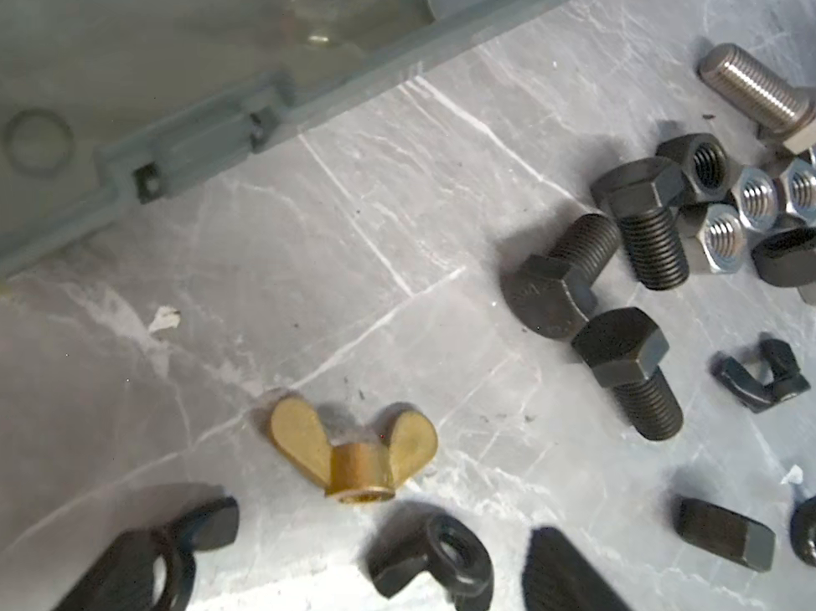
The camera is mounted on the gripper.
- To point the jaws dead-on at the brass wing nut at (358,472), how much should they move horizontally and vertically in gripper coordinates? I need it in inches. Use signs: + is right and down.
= 0.2, 1.0
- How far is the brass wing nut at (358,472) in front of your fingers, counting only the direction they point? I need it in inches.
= 1.6
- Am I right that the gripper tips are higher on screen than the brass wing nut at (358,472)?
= no
